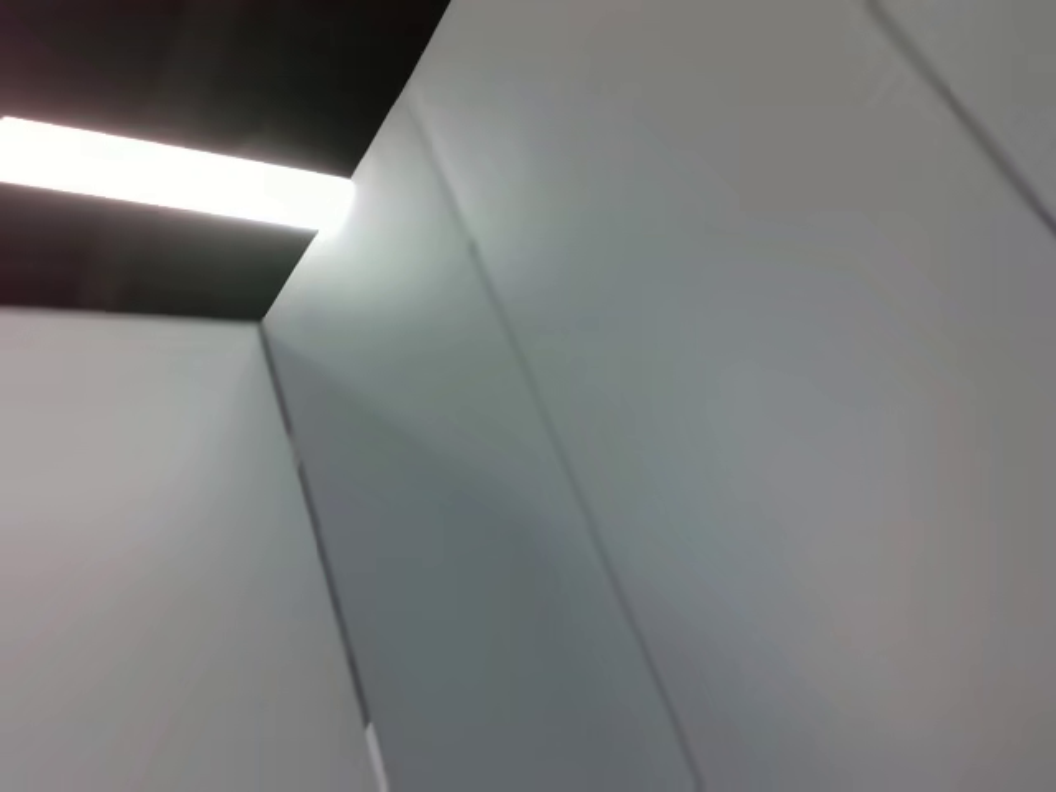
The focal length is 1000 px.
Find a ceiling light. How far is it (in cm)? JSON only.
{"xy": [167, 174], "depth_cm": 132.4}
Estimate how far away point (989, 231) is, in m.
0.55
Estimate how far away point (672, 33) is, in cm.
74.5
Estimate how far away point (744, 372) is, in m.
0.68
